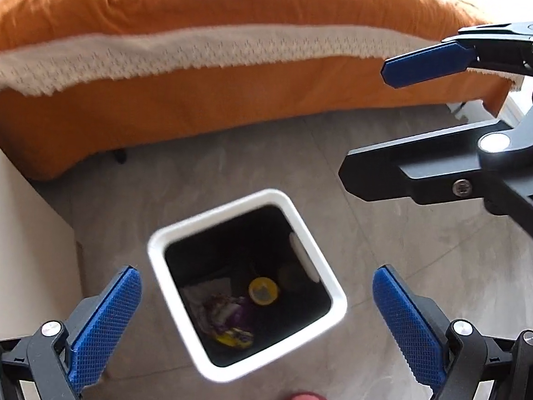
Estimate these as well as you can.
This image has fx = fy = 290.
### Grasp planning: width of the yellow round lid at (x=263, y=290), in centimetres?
6.1 cm, roughly.

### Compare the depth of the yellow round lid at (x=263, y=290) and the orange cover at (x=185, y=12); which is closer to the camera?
The orange cover, by the look of it.

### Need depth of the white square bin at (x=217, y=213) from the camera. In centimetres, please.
Roughly 37.7 cm from the viewpoint.

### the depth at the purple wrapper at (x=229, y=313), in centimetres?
Somewhere near 49.8 cm.

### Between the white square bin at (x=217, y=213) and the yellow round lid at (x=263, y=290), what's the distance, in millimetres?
Roughly 238 mm in a straight line.

